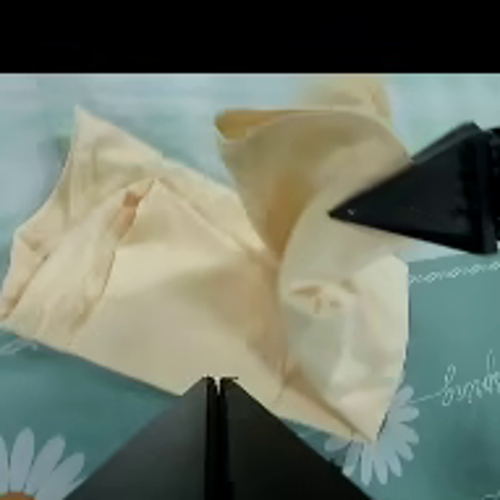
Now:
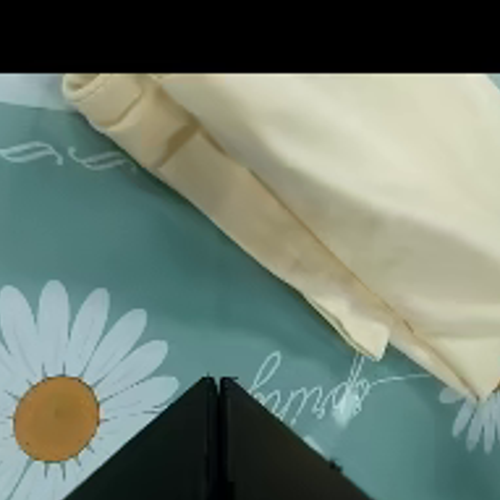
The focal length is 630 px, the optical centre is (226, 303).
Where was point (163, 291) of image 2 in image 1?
[73, 419]
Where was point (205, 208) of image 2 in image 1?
[93, 355]
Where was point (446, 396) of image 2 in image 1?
[331, 445]
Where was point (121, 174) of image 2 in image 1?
[27, 348]
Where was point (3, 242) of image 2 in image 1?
out of view
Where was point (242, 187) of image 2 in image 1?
[118, 333]
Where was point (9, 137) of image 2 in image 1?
out of view
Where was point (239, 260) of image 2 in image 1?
[127, 384]
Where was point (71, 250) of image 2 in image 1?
[1, 406]
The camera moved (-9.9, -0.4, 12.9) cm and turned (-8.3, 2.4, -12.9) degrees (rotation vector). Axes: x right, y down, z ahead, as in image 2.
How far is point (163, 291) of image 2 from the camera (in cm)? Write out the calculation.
Same point in image 1: (73, 419)
Lens distortion: small
With the camera's turn undone = (73, 419) rotated by (8.3, -2.4, 12.9) degrees = (35, 288)
Shift in x = 35 - 163 = -128 px
Pixels from centre = 35 - 226 = -191 px
Depth = (focal length * move right - pixels from centre * move ahead) / shift = (630 * (-9.9) - (-191) * 12.9) / (-128) = (-6237 - (-2463.9)) / (-128) = -3773.1 / (-128) = 29.5 cm
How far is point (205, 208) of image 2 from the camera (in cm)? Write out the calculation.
Same point in image 1: (93, 355)
Lens distortion: small
With the camera's turn undone = (93, 355) rotated by (8.3, -2.4, 12.9) degrees = (67, 230)
Shift in x = 67 - 205 = -138 px
Pixels from centre = 67 - 226 = -159 px
Depth = (focal length * move right - pixels from centre * move ahead) / shift = (630 * (-9.9) - (-159) * 12.9) / (-138) = (-6237 - (-2051.1)) / (-138) = -4185.9 / (-138) = 30.3 cm
